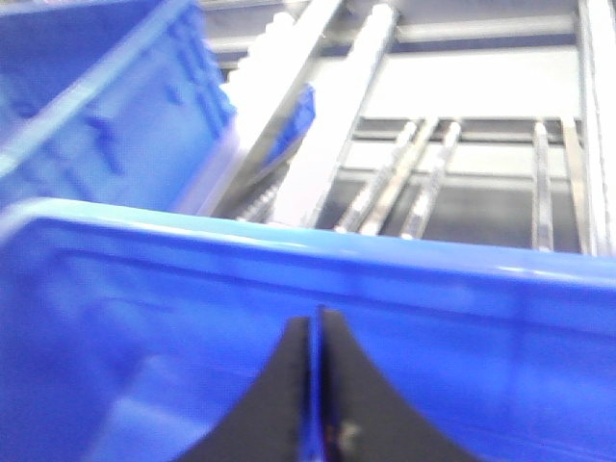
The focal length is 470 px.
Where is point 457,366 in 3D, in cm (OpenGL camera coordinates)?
(7.9, -7.5, -24.6)

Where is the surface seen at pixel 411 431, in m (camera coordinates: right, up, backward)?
(0.015, -0.030, -0.067)

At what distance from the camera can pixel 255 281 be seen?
0.817ft

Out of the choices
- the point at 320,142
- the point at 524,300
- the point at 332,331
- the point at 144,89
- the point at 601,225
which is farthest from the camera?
the point at 320,142

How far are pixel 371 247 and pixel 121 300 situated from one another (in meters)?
0.205

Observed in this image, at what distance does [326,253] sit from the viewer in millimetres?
211

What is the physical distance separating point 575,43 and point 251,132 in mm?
518

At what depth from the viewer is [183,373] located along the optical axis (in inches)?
14.46

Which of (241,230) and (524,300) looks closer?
(524,300)

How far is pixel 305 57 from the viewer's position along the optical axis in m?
0.681

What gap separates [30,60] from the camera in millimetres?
668

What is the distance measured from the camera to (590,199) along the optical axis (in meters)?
0.425

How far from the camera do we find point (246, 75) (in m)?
0.698

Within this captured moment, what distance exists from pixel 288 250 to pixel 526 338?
0.111 metres

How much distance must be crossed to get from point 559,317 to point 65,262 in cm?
27.9

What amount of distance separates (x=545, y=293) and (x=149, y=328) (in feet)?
0.899

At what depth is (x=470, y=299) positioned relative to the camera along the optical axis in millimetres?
201

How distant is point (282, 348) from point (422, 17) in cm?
81.5

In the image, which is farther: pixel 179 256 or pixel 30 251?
pixel 30 251

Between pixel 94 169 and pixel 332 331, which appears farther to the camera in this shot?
pixel 94 169

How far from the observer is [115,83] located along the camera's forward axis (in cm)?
41.1

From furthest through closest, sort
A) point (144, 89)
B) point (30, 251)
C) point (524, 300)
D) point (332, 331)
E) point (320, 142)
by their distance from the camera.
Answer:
1. point (320, 142)
2. point (144, 89)
3. point (30, 251)
4. point (524, 300)
5. point (332, 331)

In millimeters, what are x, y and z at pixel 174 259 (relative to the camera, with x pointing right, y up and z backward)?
(-72, -22, -262)
